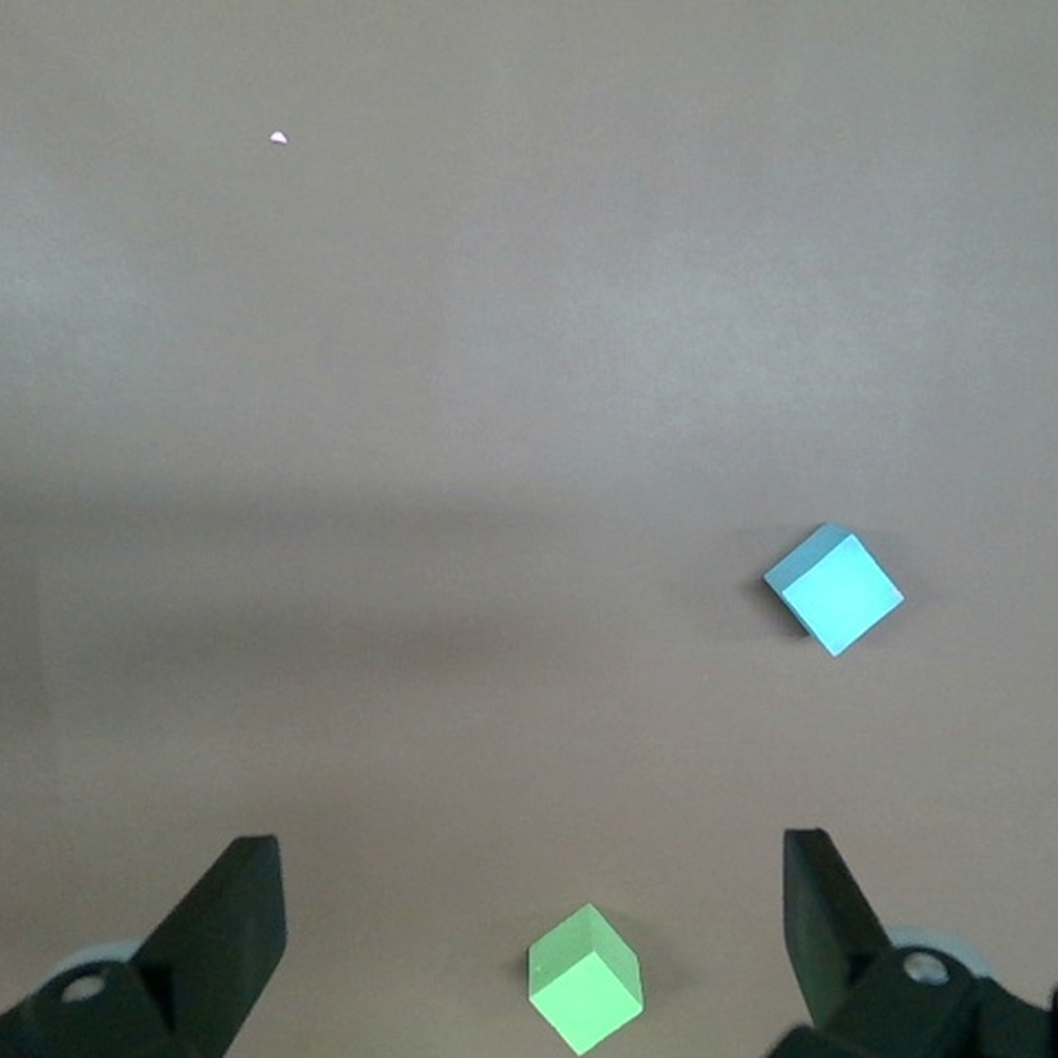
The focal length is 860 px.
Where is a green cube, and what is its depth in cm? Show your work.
Location: (587, 977)
Endpoints: (541, 1013), (629, 946)
Apparent span = √((629 − 541)² + (1013 − 946)²) = 111 px
Physical span ≈ 8.1 cm
Distance from the camera = focal length × physical span ÷ apparent span = 860 × 8.1 ÷ 111 = 62.8 cm
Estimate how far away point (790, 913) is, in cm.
14.7
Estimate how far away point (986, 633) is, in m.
0.627
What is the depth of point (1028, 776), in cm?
64.5
